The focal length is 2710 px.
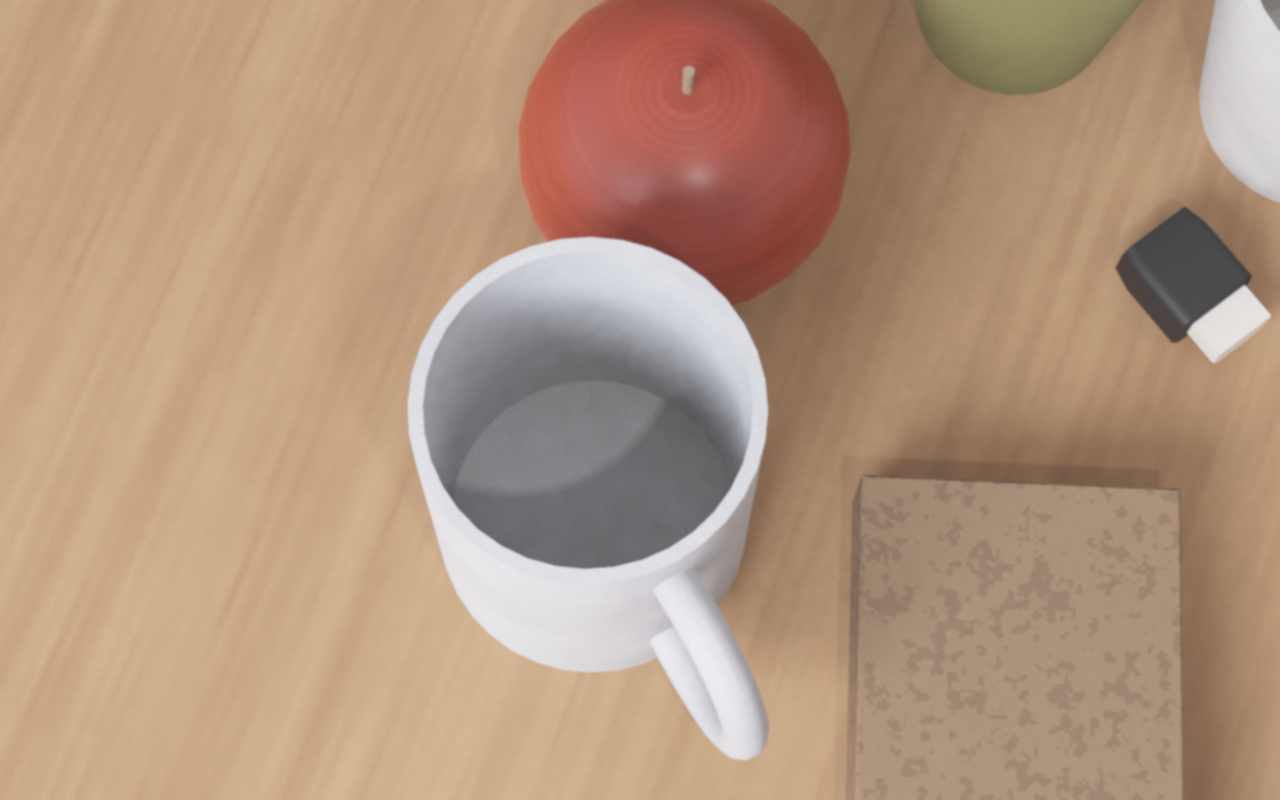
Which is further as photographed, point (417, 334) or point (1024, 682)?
point (417, 334)

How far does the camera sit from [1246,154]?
651mm

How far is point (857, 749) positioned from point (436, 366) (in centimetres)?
13.1

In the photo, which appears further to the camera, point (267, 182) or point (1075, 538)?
point (267, 182)

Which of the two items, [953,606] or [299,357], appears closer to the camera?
[953,606]

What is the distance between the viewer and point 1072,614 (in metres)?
0.612

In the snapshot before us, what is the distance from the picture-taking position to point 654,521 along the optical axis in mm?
642

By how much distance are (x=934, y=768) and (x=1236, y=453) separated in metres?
0.116

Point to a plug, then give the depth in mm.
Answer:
[1192, 285], 646 mm

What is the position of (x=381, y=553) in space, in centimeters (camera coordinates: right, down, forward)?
(-6.1, 3.6, 64.4)

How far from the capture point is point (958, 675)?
0.608 meters

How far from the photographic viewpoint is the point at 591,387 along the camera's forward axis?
0.651m

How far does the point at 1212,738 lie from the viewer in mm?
633

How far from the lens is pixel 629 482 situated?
64.5cm

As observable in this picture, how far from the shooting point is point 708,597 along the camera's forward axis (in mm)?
555

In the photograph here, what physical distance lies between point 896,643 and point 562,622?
0.263 feet

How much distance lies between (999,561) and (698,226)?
10.3cm

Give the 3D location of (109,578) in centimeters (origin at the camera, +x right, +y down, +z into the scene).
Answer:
(-12.6, 4.2, 64.2)
